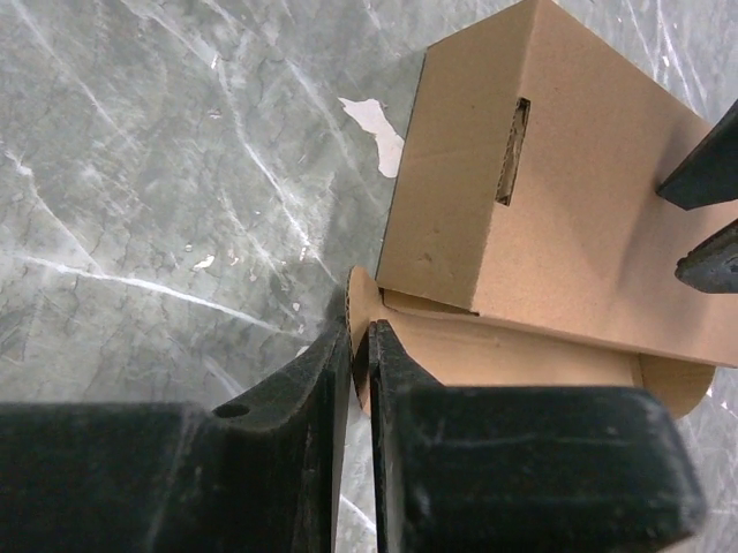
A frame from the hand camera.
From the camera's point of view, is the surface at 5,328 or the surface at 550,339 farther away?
the surface at 550,339
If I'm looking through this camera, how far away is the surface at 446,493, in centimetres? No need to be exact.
roughly 3 cm
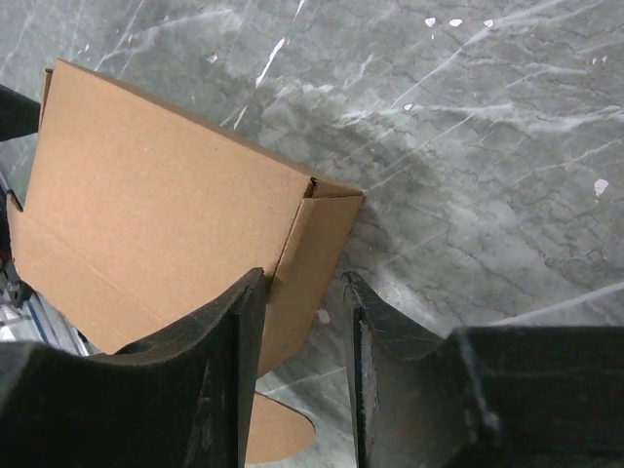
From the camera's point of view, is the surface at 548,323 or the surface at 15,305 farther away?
the surface at 15,305
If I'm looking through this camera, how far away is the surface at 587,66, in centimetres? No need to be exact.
roughly 13 cm
